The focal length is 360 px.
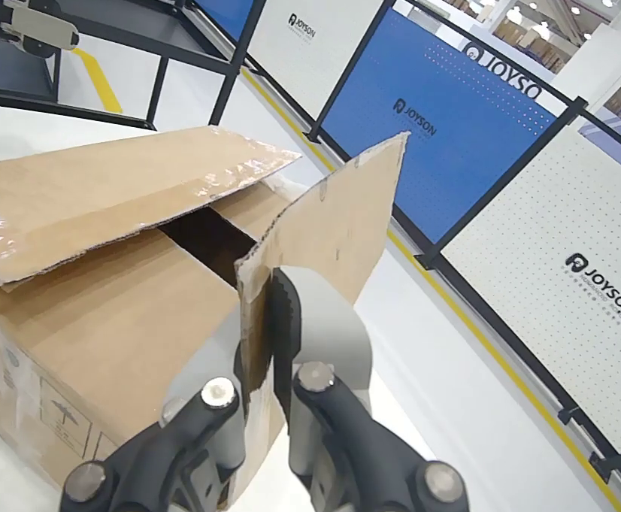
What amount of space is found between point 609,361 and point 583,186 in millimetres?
897

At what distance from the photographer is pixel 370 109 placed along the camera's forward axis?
283.4cm

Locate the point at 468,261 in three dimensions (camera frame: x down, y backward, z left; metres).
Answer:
(0.064, -2.386, -0.990)

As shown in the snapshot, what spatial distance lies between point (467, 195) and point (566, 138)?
0.586 m

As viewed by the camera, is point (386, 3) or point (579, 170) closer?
point (579, 170)

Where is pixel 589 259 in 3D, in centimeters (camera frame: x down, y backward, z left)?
(2.9, -193.1, -142.6)

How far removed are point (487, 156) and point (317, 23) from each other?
1762mm

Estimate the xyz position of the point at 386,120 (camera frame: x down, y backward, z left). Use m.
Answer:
(-0.954, -2.742, -0.543)

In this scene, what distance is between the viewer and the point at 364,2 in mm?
2719

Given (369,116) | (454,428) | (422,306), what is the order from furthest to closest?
(369,116), (422,306), (454,428)

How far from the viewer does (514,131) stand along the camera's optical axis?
84.82 inches

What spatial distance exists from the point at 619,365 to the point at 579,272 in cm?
49.3

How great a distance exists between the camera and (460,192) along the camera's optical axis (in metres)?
2.399

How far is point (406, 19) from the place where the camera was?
2.556 m

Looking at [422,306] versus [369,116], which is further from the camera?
[369,116]

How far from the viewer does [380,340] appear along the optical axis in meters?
1.643

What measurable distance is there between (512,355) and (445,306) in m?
0.483

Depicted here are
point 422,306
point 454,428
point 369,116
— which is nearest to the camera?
point 454,428

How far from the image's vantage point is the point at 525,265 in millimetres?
2147

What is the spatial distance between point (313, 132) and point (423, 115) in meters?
0.891

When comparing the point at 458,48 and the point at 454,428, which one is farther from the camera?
the point at 458,48

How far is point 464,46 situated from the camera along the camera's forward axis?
2418 millimetres

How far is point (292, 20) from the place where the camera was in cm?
312.3
